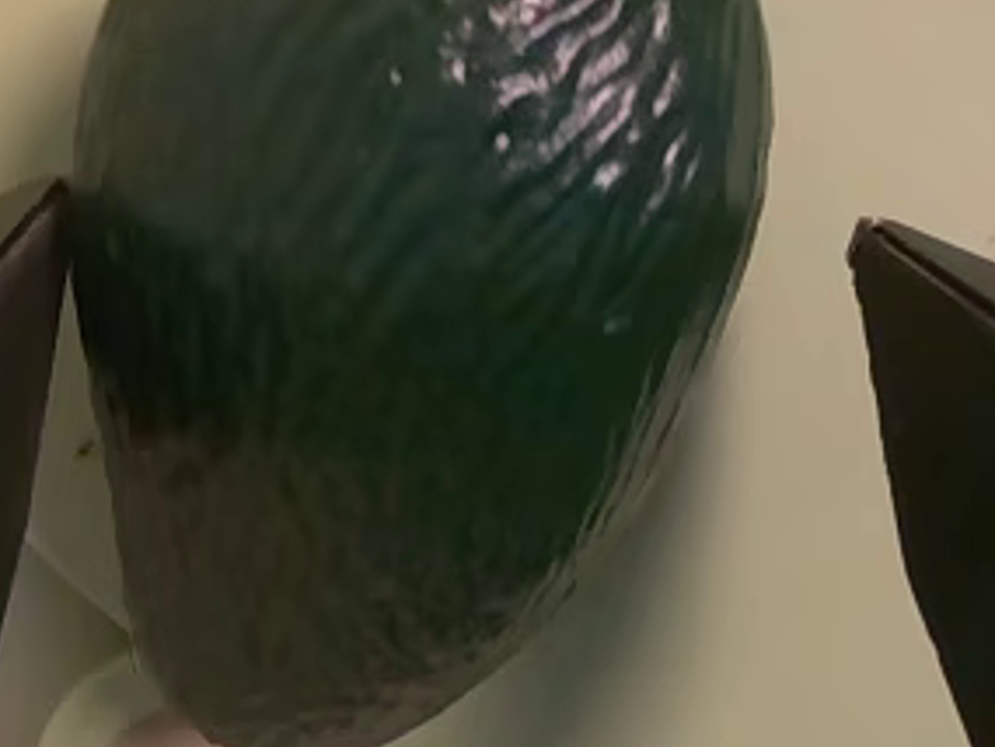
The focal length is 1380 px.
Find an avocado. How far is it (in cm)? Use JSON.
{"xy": [427, 92], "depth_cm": 10.6}
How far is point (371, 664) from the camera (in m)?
0.122
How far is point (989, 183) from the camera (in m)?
0.162
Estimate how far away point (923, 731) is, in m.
0.166
